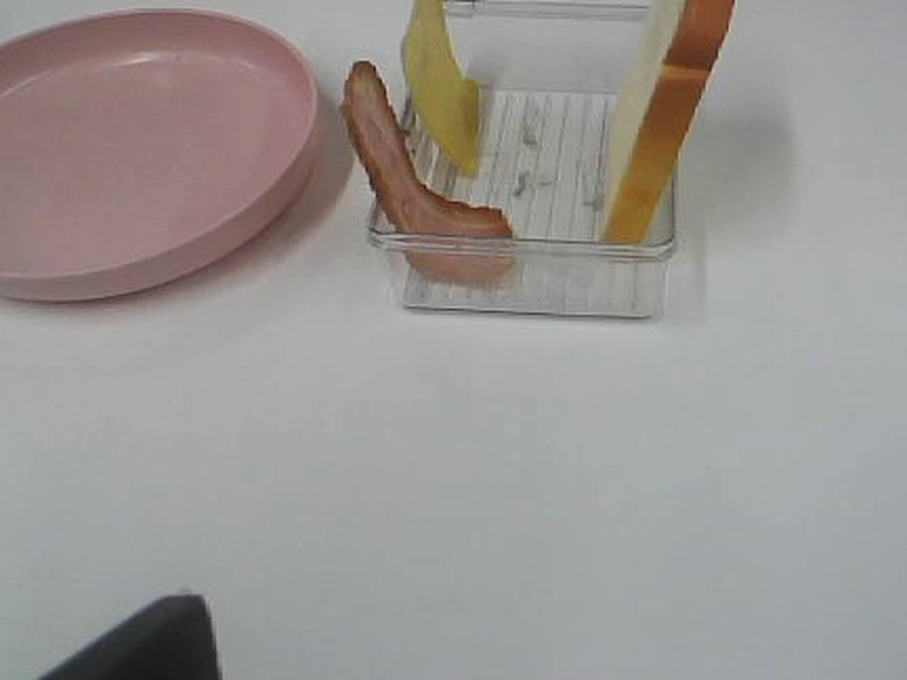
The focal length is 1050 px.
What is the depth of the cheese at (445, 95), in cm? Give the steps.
Actual size ≈ 8.9 cm
Endpoints: (414, 0), (473, 177)
Apparent size = √((473 − 414)² + (177 − 0)²) = 187 px
Depth = focal length × actual size ÷ apparent size = 1050 × 8.9 ÷ 187 = 50.0 cm
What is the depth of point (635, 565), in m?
0.40
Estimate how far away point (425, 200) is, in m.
0.46
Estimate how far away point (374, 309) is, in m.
0.48
